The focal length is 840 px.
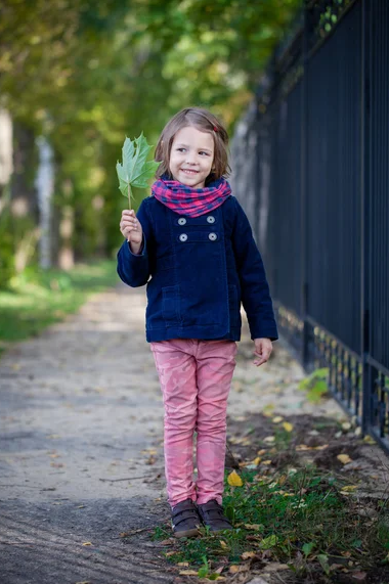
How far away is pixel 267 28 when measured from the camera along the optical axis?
1193 centimetres

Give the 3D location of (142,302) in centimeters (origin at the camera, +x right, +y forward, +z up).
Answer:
(-102, 1666, -20)

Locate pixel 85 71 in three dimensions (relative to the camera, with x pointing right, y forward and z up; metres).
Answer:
(-2.17, 16.79, 4.41)

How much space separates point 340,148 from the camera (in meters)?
5.77

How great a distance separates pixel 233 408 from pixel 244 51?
9.28 meters

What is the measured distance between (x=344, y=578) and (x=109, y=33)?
51.5 ft

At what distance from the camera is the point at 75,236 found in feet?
101

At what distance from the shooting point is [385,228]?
14.9ft

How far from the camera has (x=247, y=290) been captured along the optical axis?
12.3 ft

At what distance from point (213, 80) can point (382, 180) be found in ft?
41.5

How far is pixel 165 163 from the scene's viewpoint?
12.3 feet

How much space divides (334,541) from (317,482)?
79cm

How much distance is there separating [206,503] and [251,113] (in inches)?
379

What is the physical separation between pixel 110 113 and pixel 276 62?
14515mm

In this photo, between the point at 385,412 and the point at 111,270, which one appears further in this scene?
the point at 111,270

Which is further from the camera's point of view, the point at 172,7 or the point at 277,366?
the point at 172,7

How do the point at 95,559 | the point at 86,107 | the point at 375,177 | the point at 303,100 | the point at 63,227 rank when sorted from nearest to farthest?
the point at 95,559, the point at 375,177, the point at 303,100, the point at 86,107, the point at 63,227

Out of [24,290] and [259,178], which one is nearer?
[259,178]

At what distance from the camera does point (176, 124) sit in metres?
3.66

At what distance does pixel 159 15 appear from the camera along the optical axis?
396 inches

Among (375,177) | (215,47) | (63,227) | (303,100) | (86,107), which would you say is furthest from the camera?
(63,227)

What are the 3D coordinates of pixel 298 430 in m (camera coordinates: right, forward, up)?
(0.66, 5.38, -0.88)

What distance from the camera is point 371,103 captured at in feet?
15.9
